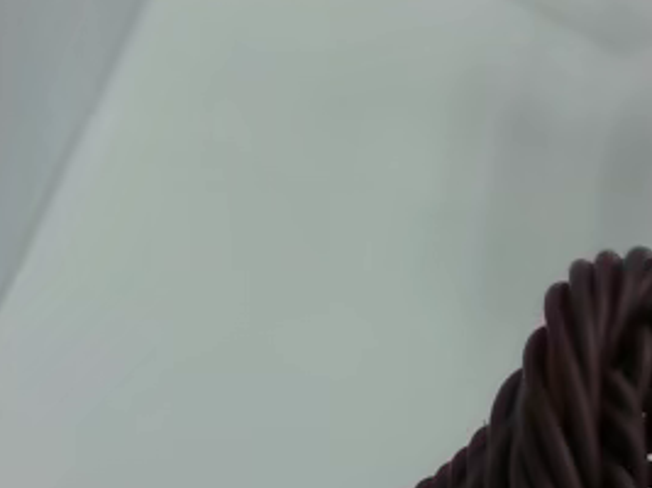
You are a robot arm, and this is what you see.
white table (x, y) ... 369,135
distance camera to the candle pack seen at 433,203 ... not found
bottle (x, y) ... no bottle in view
